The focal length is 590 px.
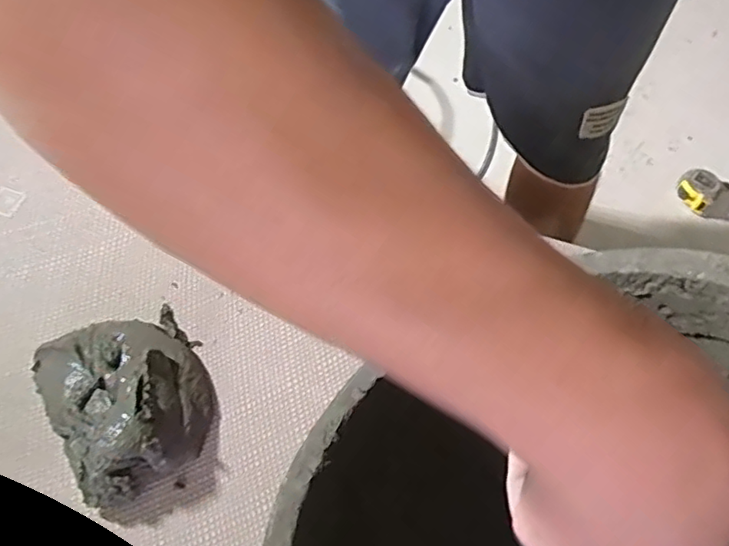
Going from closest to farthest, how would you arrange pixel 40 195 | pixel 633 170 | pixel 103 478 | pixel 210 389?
pixel 103 478, pixel 210 389, pixel 40 195, pixel 633 170

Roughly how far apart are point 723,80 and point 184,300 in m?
1.21

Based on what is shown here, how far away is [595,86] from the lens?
0.59m

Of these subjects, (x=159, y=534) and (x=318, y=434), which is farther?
(x=159, y=534)

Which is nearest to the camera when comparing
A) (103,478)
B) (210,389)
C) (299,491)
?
(299,491)

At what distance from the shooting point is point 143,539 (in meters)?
0.52

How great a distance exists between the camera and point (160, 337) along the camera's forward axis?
59.4 centimetres

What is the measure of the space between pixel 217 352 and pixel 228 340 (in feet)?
0.05

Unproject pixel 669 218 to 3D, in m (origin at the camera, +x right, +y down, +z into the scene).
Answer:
(0.544, -0.096, 1.056)

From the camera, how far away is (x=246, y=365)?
59.7 centimetres

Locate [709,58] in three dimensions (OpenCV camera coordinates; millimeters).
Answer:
(744, -462, 1277)

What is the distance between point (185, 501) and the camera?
0.54 meters

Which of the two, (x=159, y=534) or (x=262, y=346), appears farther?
(x=262, y=346)

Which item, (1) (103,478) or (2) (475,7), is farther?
(2) (475,7)

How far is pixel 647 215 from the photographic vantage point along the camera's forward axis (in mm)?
1066

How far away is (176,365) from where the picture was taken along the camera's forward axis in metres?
0.57

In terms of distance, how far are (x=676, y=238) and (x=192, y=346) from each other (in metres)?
0.85

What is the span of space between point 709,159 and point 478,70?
2.097 ft

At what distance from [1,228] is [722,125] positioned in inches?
49.11

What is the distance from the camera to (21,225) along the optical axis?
0.69m

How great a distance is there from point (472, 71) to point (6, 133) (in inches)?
23.96

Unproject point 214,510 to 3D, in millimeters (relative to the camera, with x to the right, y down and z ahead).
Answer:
(-135, 213, 532)

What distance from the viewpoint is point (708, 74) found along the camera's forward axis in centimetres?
127.3
